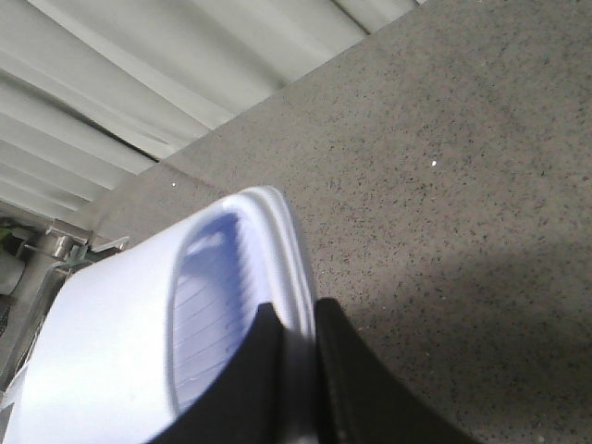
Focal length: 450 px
Q1. the point at [563, 398] or the point at [130, 209] nearer to camera
A1. The point at [563, 398].

Q2. How far is the point at [563, 398] from the point at [502, 250] (centimeters)?
A2. 9.9 cm.

Q3. I'd like the distance from the camera to the point at [567, 93]. Use centimeters.
A3. 33.1 cm.

